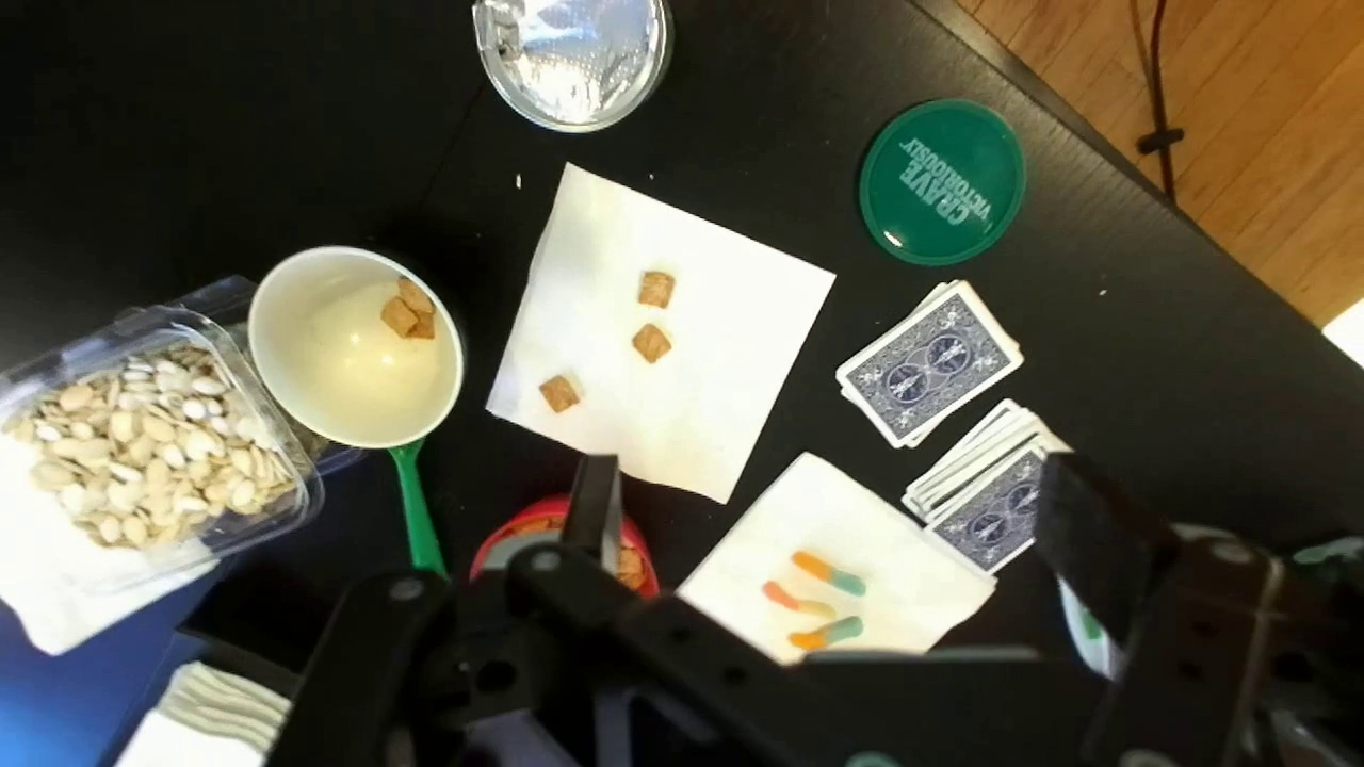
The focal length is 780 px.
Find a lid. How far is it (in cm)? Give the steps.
Position in the image: (942, 183)
Endpoints: (859, 182), (1025, 182)
Apparent size = 1025 - 859 = 166 px
Real size: about 8.9 cm
Distance = focal length * real size / apparent size = 780 * 8.9 / 166 = 41.8 cm
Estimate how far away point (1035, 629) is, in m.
0.545
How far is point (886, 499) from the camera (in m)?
0.513
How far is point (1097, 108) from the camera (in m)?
1.083
